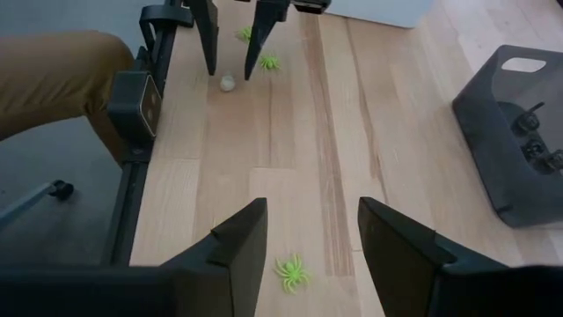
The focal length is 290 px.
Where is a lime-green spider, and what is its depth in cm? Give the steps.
Pixel: (290, 270)
Edge pixels: (280, 278), (304, 267)
Apparent size = √((304 − 280)² + (278 − 267)²) = 26 px
Actual size ≈ 2.3 cm
Depth = focal length × actual size / apparent size = 290 × 2.3 / 26 = 25.7 cm
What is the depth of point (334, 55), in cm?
38.0
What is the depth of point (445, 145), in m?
0.349
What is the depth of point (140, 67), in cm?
26.4
